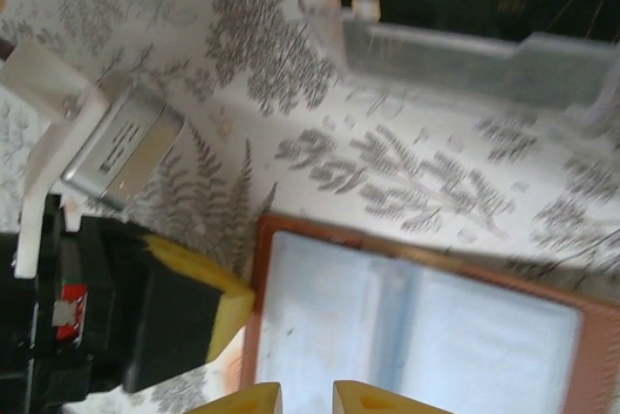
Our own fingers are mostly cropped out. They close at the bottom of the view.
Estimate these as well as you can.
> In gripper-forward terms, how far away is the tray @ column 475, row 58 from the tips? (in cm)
Roughly 8.4 centimeters
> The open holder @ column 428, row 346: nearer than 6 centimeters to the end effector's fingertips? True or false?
False
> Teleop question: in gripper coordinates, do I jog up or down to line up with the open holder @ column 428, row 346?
Down
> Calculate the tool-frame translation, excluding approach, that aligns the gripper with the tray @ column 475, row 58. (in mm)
Right 54 millimeters; up 59 millimeters
